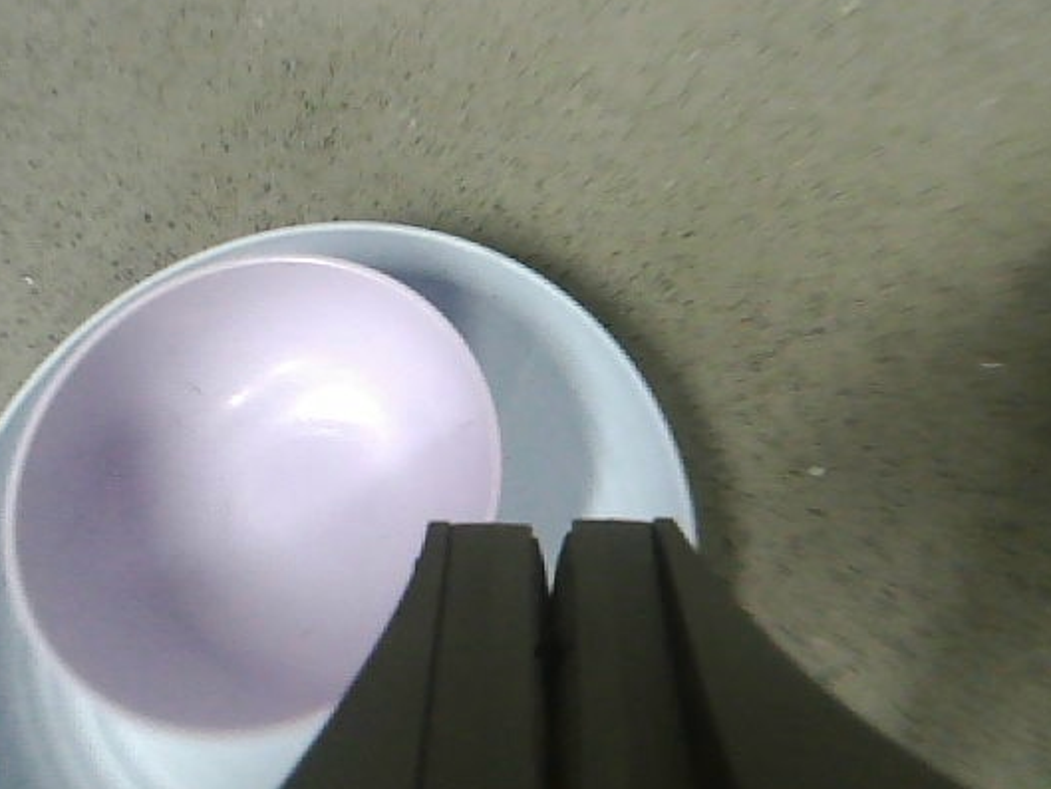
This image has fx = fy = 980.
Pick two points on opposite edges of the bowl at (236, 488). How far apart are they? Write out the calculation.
True span ≈ 13.3 cm
Edge pixels: (77, 677), (407, 287)
Span in the image = √((407 − 77)² + (677 − 287)²) = 511 px
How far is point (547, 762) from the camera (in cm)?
7.6
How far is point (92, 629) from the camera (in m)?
0.26
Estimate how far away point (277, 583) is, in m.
0.31
